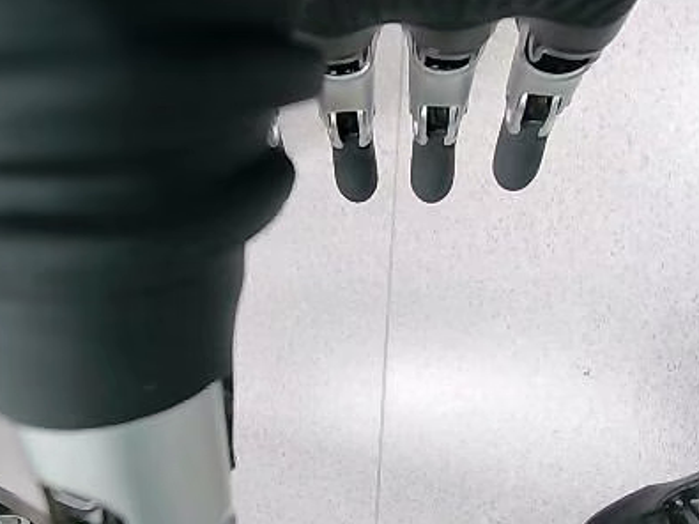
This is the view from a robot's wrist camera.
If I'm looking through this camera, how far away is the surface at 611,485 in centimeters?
The depth is 52.6 centimetres.
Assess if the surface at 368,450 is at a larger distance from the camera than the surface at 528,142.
Yes.
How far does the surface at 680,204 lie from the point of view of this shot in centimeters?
The surface at 680,204 sits about 53.5 centimetres away.
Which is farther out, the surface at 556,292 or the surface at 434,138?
I think the surface at 556,292.
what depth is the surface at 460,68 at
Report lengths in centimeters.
The depth is 15.4 centimetres.
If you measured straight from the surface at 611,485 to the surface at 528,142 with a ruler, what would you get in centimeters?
Around 48.3 centimetres, point to point.
